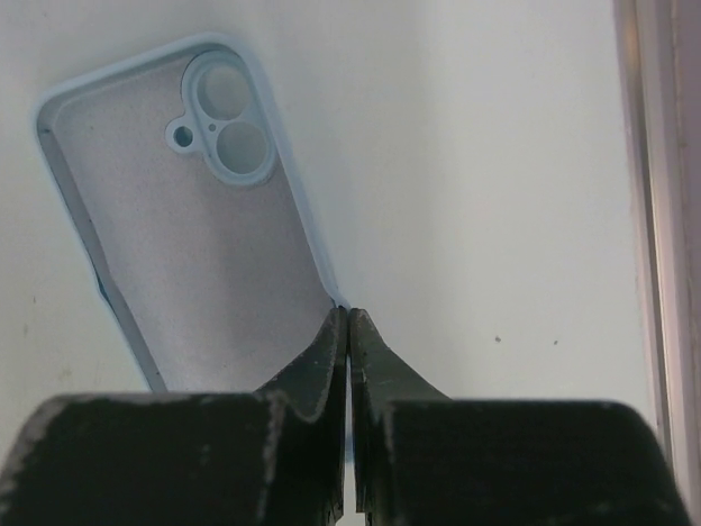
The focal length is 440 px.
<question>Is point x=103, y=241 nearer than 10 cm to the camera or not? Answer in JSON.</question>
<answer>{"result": false}</answer>
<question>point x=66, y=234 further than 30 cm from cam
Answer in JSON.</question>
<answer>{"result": false}</answer>
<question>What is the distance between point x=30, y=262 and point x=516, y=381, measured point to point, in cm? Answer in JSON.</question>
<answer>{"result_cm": 19.7}</answer>
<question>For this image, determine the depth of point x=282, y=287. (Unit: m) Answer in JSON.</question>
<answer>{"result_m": 0.166}</answer>
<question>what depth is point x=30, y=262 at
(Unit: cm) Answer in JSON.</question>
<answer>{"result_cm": 14.9}</answer>
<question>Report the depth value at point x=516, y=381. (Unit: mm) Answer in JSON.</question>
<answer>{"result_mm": 195}</answer>
